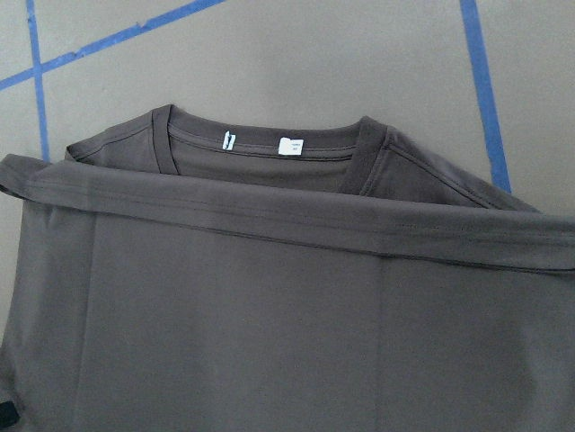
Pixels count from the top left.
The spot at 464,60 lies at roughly 27.9cm from the camera.
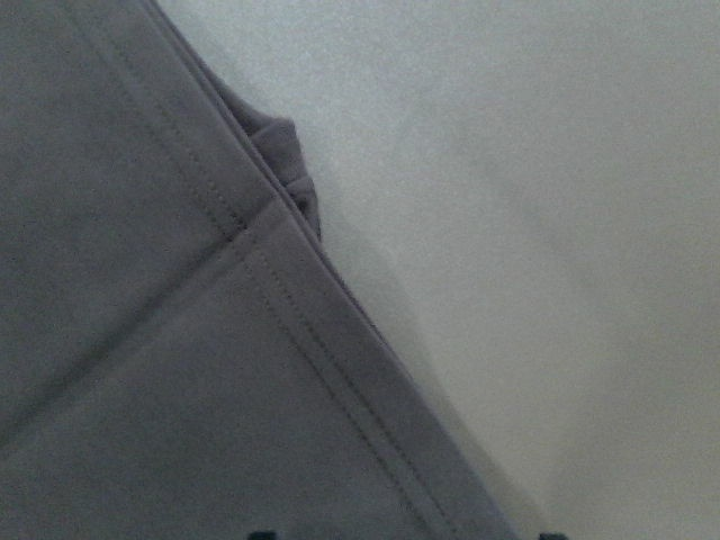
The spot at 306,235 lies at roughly 16.0cm from the camera.
